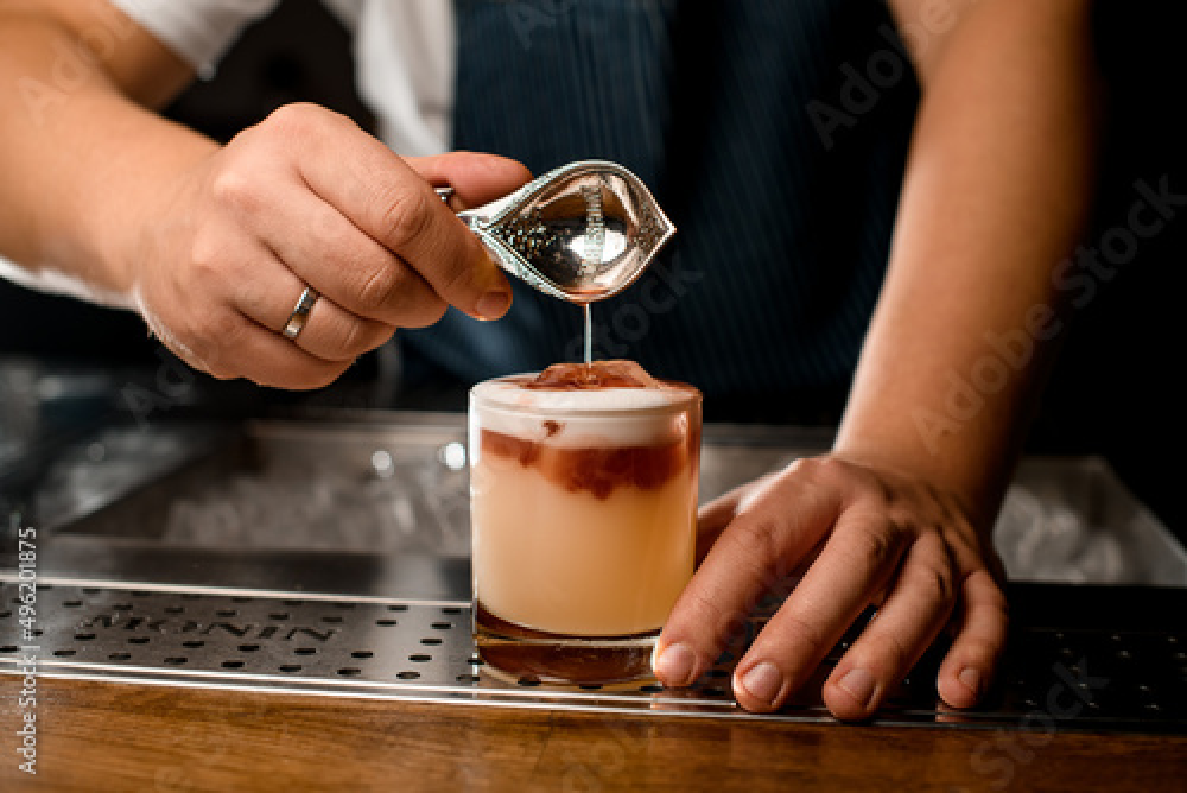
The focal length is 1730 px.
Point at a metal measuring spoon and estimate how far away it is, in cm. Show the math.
Position in the image: (573, 231)
Edge pixels: (471, 229), (675, 229)
Span in pixels = 675 - 471 = 204 px
Physical span ≈ 6.8 cm
Depth = focal length × physical span / span in pixels = 1730 × 6.8 / 204 = 57.7 cm
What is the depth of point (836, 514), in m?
0.611
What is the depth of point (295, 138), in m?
0.573
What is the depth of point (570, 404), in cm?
55.1
